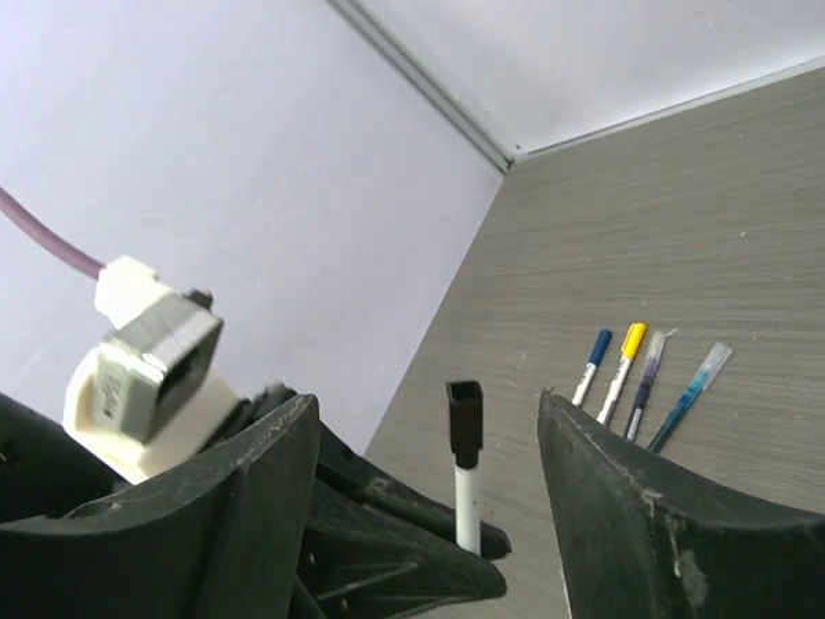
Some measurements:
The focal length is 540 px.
With the gripper as reference, the white pen at (637, 330) sits to the right.
The approach depth from the fingertips to the white pen at (637, 330) is about 0.27 m.
